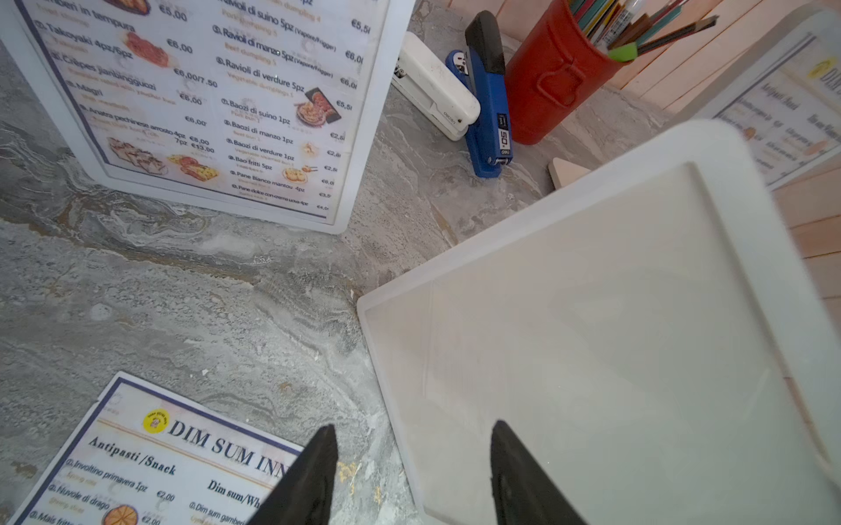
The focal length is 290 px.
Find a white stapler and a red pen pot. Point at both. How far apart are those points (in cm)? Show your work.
White stapler: pixel (425, 81), depth ≈ 28.7 cm
Red pen pot: pixel (556, 70), depth ≈ 27.8 cm
Gap in the image plane ≈ 12.4 cm
Depth gap = 28.7 − 27.8 = 0.9 cm
Distance = √(gap in the image plane² + depth gap²) = √(12.4² + 0.9²) = 12.4 cm
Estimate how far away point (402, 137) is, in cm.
29.9
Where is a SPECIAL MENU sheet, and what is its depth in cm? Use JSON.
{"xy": [214, 92], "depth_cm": 15.1}
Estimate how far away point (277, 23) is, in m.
0.130
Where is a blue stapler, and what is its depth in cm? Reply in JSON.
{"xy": [477, 64], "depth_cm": 30.5}
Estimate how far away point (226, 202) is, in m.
0.213
